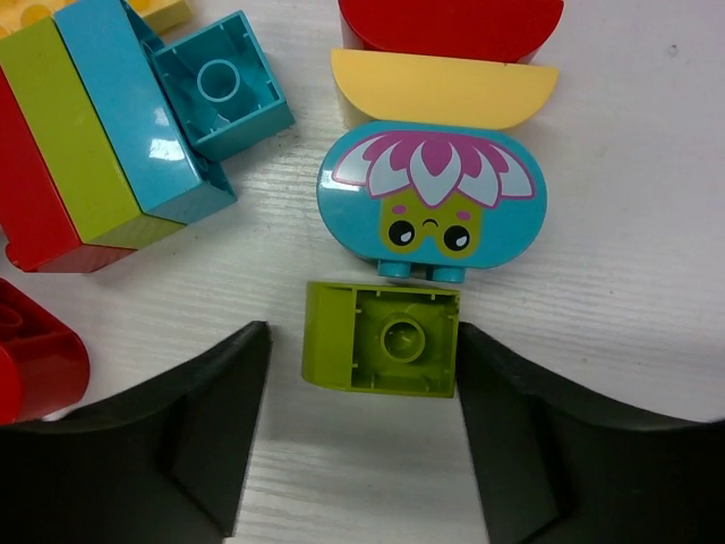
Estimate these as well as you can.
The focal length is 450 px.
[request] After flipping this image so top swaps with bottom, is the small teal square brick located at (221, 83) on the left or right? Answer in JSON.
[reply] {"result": "left"}
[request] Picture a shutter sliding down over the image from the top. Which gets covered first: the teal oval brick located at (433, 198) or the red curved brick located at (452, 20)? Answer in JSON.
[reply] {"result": "the red curved brick"}
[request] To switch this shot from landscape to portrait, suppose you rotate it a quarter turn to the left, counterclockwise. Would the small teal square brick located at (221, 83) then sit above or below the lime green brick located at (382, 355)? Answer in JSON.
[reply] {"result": "below"}
